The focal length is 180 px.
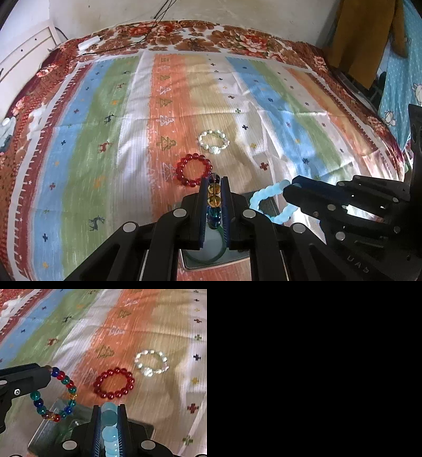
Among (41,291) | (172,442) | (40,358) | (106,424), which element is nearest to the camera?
(106,424)

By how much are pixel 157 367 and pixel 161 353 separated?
35 mm

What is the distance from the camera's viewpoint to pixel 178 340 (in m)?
0.354

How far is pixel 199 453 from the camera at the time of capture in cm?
20.7

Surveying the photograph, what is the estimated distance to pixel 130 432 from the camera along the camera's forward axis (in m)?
0.088

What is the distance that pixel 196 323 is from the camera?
0.374 m

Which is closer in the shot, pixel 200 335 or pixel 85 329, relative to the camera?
pixel 200 335

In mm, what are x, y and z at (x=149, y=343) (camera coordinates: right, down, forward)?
(96, -62, 366)

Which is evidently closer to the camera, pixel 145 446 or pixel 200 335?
pixel 145 446

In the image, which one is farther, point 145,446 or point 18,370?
point 18,370

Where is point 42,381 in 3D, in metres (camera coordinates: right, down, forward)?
(-0.051, 0.007, 0.141)

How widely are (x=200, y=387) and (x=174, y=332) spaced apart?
0.146m

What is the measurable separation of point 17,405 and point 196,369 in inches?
13.80

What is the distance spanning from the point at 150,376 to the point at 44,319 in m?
0.356

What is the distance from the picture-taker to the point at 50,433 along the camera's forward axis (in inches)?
9.38

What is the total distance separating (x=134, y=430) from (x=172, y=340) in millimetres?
313

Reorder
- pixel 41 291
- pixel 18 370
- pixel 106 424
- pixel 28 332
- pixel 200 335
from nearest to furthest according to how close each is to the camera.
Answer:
pixel 106 424, pixel 18 370, pixel 200 335, pixel 28 332, pixel 41 291

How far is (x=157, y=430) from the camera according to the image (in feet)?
0.836

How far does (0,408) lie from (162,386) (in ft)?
0.877

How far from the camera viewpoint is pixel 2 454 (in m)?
0.260

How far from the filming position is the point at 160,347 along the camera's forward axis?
0.353 meters

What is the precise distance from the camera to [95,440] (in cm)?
8.5

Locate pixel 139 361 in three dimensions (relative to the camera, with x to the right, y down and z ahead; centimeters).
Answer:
(7.0, -2.2, 34.2)
